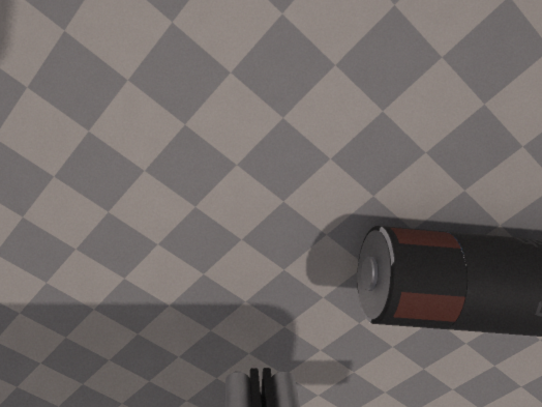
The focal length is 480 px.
**Question:** How far is the point at (403, 107) from me, looking through this camera? Roughly is fine.
**Answer:** The camera is 10 cm from the point at (403, 107).

**Question:** Has the battery seen at (510, 285) got more than 22 cm of space between it and the camera? True or false?
**Answer:** false

**Question:** How far away does the point at (74, 342) sit from the point where this was shot? Roughly is fine.
**Answer:** Somewhere near 13 cm.

